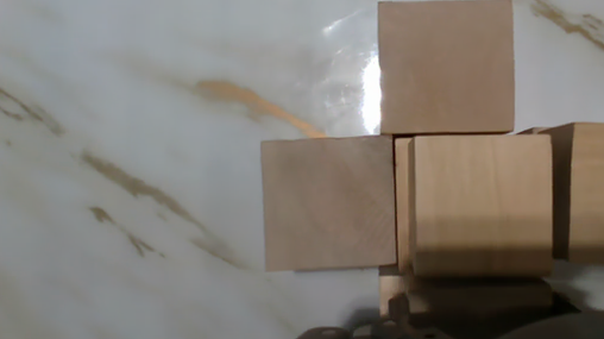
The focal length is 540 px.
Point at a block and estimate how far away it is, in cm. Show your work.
Position in the image: (446, 38)
Edge pixels: (380, 68), (512, 65)
Apparent size = √((512 − 380)² + (68 − 65)²) = 132 px
Real size ≈ 5.7 cm
Distance from the camera = focal length × real size ÷ apparent size = 540 × 5.7 ÷ 132 = 23.3 cm
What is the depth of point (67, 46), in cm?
29.6
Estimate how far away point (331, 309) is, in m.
0.296
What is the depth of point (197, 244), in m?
0.296
